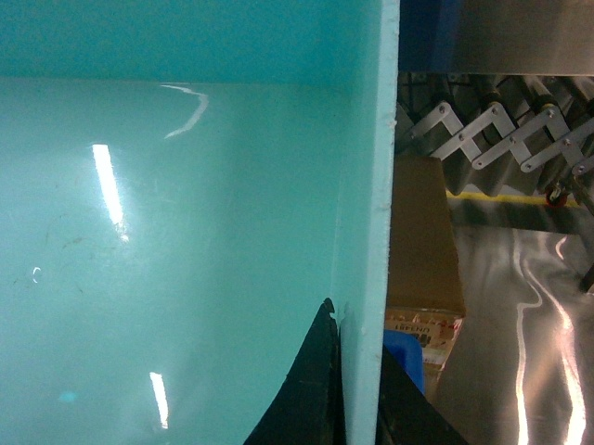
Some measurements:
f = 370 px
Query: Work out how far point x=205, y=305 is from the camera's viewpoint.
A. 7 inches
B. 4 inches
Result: A. 7 inches
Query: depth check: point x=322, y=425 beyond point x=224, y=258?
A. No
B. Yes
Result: A. No
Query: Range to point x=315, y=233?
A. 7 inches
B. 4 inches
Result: A. 7 inches
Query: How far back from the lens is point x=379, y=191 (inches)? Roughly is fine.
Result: 3 inches.
